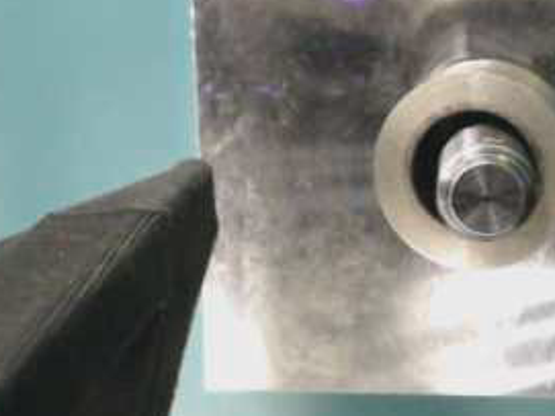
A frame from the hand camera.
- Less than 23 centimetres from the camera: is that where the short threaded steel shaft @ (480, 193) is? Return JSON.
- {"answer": true}
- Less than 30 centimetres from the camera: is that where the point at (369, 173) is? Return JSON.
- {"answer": true}
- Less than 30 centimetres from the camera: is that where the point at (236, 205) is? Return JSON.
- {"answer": true}
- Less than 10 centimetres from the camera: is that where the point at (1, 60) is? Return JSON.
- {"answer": false}
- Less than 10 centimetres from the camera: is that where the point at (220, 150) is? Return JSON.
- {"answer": false}
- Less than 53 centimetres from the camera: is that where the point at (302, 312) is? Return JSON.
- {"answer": true}
